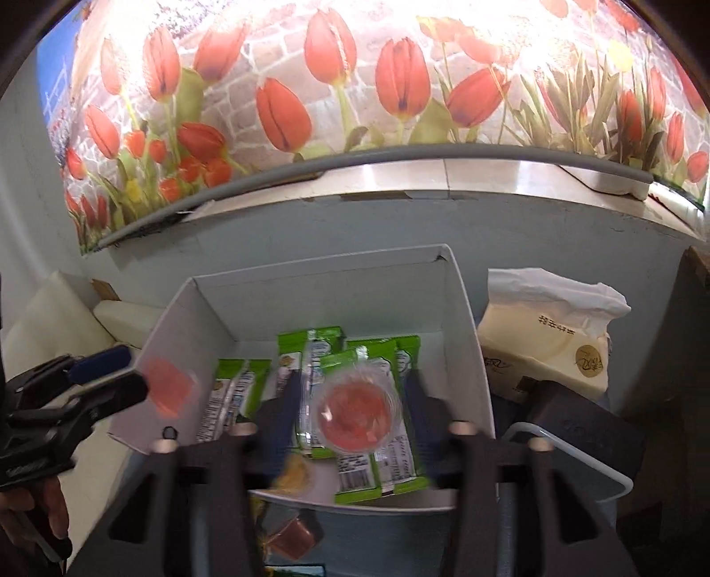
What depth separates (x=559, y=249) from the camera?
28.9cm

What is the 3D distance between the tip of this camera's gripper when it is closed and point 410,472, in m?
0.122

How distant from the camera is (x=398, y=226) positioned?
0.349 m

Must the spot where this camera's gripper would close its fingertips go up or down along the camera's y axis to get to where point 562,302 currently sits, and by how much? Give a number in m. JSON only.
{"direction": "up", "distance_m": 0.039}

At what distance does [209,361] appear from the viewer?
30.5cm

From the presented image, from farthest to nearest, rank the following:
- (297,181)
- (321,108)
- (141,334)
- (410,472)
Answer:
(141,334)
(297,181)
(321,108)
(410,472)

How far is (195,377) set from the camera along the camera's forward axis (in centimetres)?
27.8

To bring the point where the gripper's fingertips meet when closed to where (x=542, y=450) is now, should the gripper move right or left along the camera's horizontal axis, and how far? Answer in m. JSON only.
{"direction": "right", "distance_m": 0.057}

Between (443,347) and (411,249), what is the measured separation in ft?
0.390

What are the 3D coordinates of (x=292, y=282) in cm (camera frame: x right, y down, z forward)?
(-5.9, -2.4, 27.3)

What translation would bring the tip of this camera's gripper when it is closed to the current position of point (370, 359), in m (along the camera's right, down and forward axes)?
(0.019, 0.015, 0.136)

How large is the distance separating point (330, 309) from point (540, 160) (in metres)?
0.313

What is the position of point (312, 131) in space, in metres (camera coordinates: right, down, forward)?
(-0.045, -0.205, 0.271)

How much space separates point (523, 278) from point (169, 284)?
74.1cm

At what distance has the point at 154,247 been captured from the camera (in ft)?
1.701

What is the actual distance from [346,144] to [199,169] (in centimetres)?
22.0

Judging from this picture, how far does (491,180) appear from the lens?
0.304 metres

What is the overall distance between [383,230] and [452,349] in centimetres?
19.6

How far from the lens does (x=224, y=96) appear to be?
9.31 inches

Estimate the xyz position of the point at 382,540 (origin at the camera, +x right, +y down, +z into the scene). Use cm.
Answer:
(2.7, 19.4, 16.3)

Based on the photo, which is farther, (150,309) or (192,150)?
(150,309)

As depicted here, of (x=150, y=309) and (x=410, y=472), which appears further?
(x=150, y=309)

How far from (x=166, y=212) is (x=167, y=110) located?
177 mm

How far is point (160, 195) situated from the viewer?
35.3cm

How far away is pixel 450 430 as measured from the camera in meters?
0.075

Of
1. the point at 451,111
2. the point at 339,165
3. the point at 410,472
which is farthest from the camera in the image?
the point at 339,165

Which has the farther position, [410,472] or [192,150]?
[192,150]
